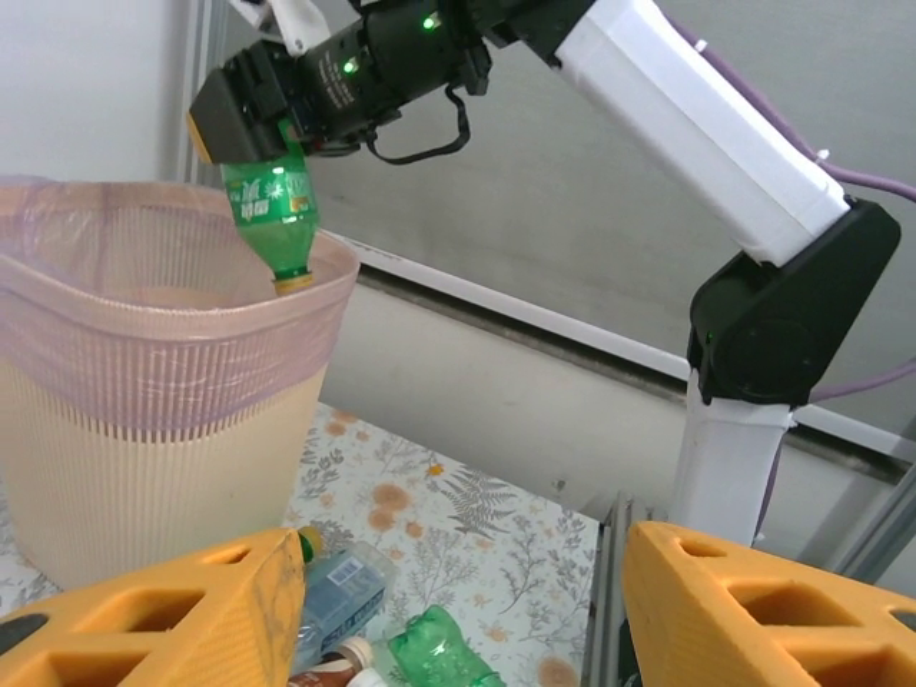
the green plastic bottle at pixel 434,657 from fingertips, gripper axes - 1.9 cm left, 34.8 cm down and 22.8 cm forward
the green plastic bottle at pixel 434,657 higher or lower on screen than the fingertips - lower
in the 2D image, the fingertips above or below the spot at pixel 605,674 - above
